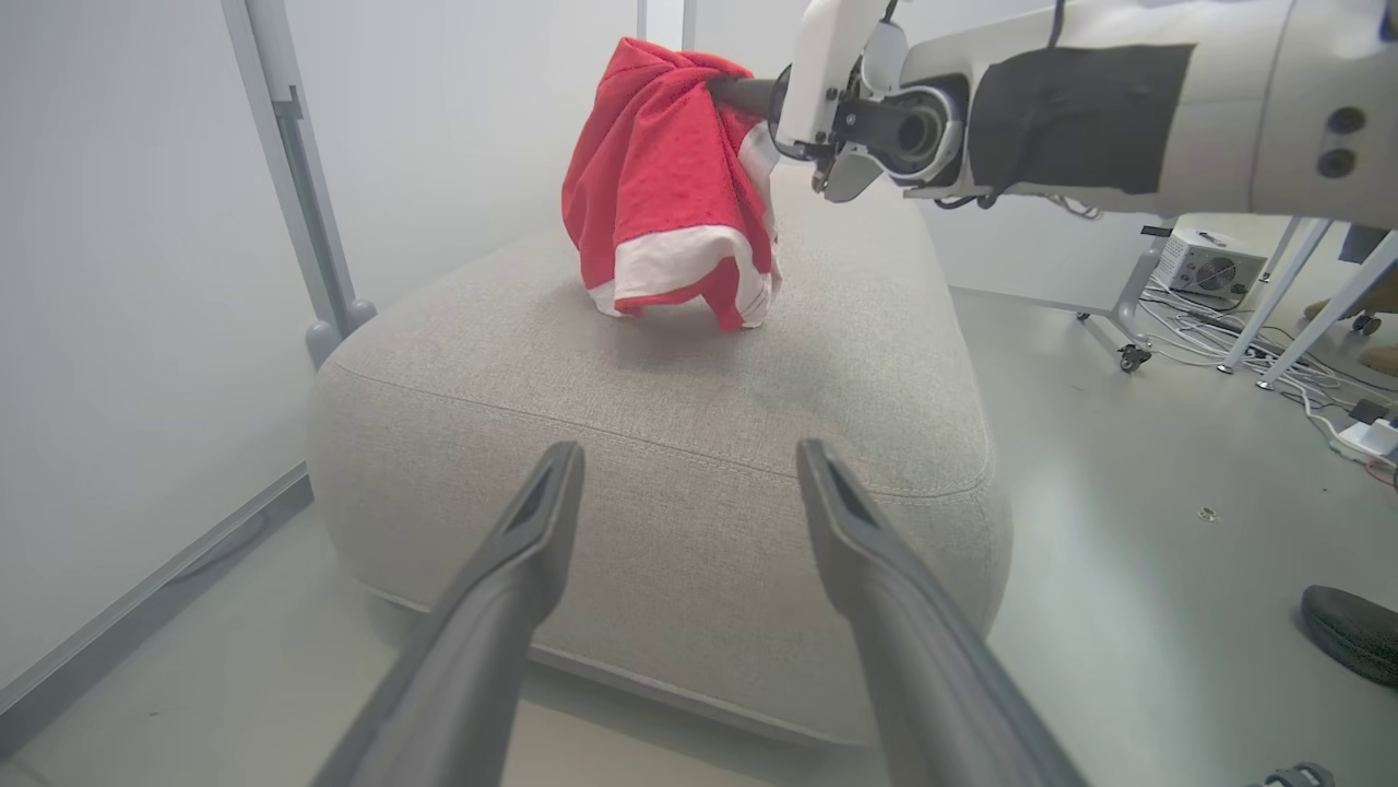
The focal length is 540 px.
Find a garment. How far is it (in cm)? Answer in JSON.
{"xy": [667, 198], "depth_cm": 32.6}
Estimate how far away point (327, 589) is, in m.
0.627
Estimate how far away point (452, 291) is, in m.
0.489
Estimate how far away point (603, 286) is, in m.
0.408
